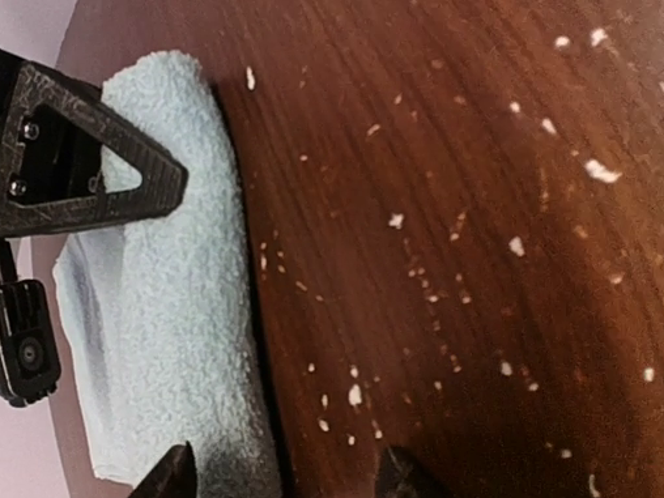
I need to line up with the whole towel near (153, 293). How far sideways in cm?
=> left 4.3
find the forward offset of the whole towel near (153, 293) from the fingertips along the gripper's pointing direction
Report lengths in cm.
=> 5.4
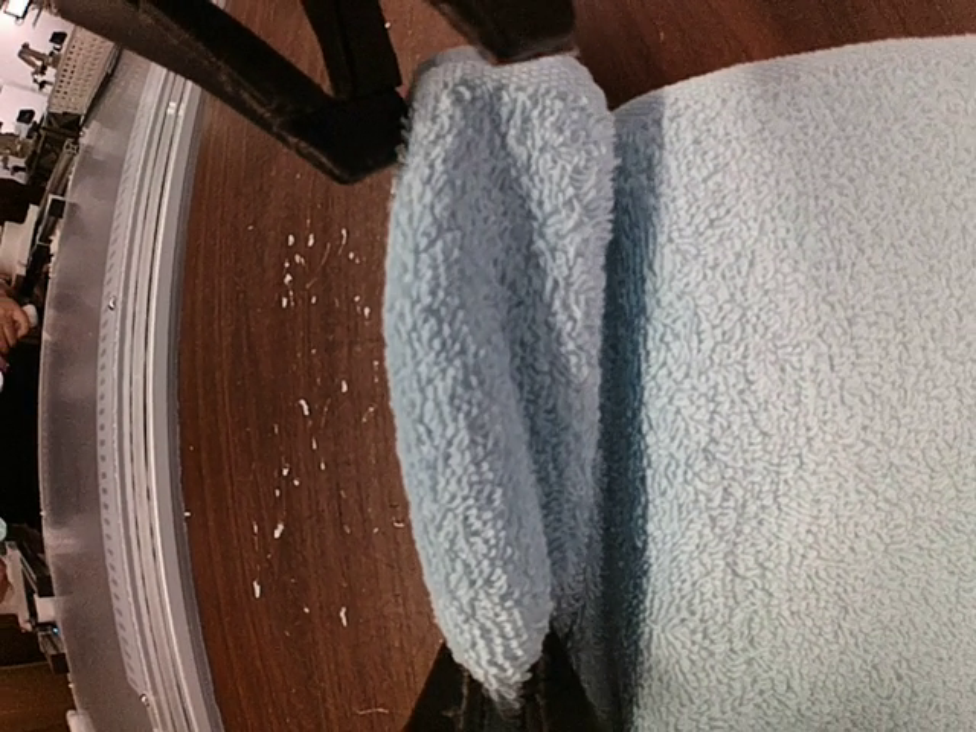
I need to line up with the pale light-blue soft cloth towel near (751, 557). How far sideways in cm?
=> right 4.3
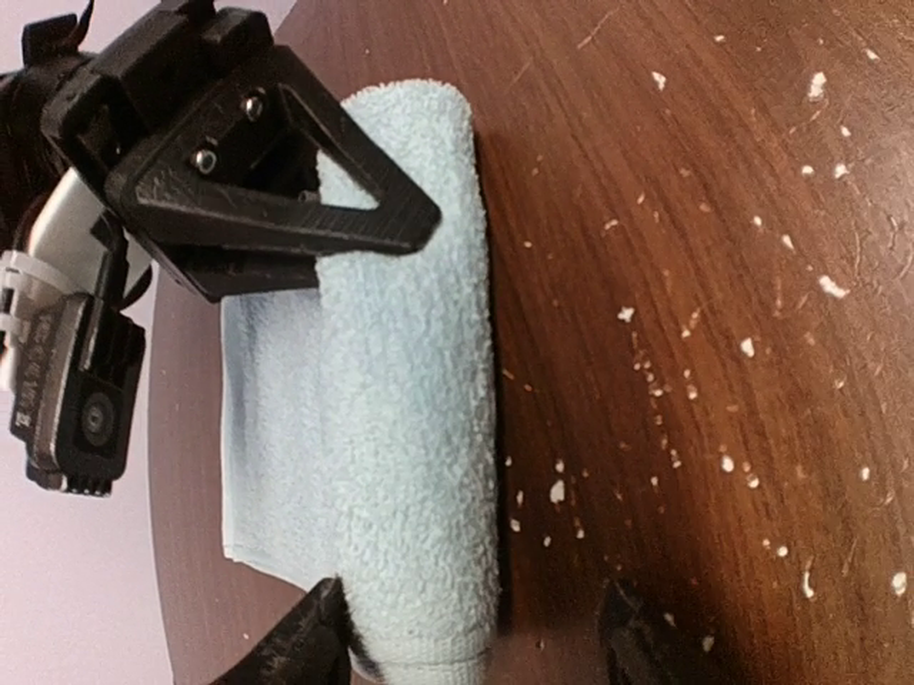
I need to line up with the towel near (360, 391). How far sideways in cm?
=> left 2.6
